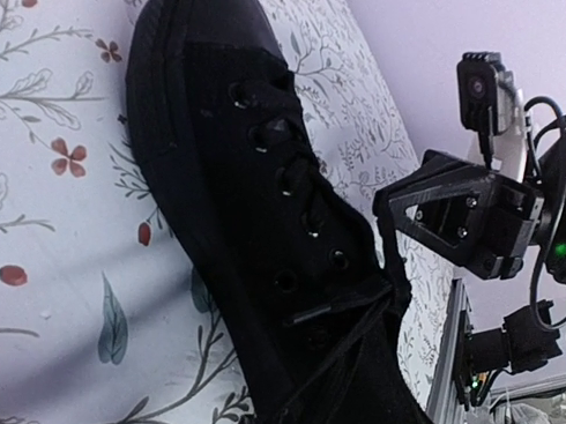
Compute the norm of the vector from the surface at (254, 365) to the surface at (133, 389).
Roughly 5 centimeters.

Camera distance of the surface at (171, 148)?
Roughly 12 centimeters.

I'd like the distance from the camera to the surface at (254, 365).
Roughly 14 centimeters.

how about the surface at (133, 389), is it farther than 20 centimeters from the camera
No.

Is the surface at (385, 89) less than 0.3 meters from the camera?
No.

